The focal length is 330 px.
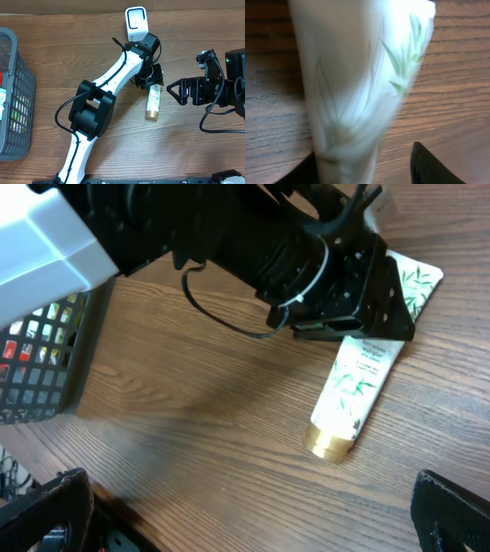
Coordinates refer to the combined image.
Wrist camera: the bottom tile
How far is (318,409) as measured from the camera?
1.093ft

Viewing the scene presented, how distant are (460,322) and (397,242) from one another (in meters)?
0.111

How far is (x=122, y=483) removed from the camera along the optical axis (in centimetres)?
52.4

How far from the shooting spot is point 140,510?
495 mm

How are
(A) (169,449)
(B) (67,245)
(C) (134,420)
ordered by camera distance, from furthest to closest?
(C) (134,420)
(A) (169,449)
(B) (67,245)

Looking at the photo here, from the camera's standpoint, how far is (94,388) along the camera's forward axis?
605 millimetres

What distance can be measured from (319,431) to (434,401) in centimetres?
11.3

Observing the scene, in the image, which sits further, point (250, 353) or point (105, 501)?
point (105, 501)

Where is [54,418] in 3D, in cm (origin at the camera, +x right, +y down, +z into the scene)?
(-37.8, 10.0, 66.1)

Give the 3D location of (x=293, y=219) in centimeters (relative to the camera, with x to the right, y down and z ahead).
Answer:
(3.2, -9.6, 21.3)

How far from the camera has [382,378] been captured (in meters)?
0.323

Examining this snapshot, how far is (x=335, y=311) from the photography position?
0.239 meters

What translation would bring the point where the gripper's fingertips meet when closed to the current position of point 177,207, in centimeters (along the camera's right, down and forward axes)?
(-3.2, -10.8, 5.6)

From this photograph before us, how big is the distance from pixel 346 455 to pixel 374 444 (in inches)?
1.23

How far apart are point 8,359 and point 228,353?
1.096 ft

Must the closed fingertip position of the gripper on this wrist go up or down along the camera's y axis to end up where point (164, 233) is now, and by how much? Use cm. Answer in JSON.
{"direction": "up", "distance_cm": 9.7}

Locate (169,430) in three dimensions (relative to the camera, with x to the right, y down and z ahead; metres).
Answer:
(-0.111, 0.091, 0.490)

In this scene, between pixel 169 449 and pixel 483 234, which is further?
pixel 169 449

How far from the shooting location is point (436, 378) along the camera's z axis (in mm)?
315

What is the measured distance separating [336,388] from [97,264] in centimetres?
24.6

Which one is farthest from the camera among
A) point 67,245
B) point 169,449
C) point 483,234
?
point 169,449

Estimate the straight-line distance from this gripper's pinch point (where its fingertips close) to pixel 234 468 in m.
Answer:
0.338

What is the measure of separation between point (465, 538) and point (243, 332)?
381 millimetres

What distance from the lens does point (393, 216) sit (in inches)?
14.28

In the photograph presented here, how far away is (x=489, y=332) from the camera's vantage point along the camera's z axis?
11.73 inches

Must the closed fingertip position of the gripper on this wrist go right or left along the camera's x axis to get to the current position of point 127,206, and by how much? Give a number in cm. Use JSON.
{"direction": "left", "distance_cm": 5.1}

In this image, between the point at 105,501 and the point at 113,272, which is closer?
the point at 113,272
